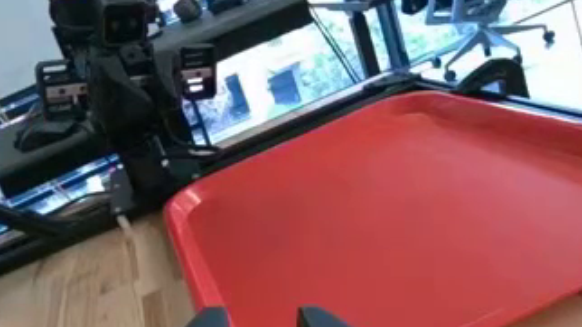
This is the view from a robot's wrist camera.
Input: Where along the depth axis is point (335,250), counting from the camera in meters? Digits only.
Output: 0.50
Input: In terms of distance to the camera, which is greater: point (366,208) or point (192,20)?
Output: point (192,20)
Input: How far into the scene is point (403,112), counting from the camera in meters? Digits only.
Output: 0.76
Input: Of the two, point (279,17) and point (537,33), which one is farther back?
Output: point (537,33)
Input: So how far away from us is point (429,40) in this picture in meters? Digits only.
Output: 3.37
